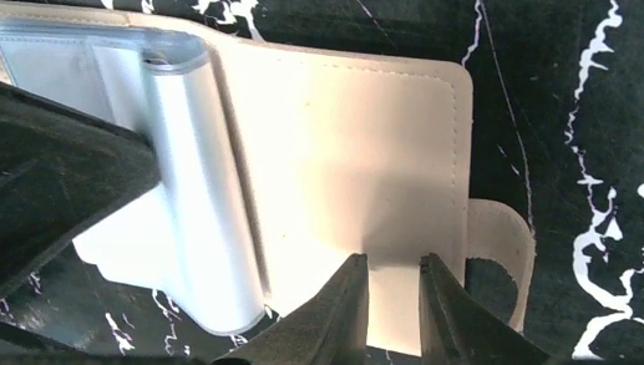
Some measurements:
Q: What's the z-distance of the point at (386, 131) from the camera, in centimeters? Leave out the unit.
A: 13.9
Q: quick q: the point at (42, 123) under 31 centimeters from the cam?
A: Yes
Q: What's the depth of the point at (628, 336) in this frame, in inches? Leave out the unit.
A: 5.7
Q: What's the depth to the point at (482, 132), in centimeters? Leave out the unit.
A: 13.0
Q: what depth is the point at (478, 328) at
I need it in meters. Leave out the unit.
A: 0.088
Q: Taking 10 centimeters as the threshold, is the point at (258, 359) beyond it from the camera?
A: No
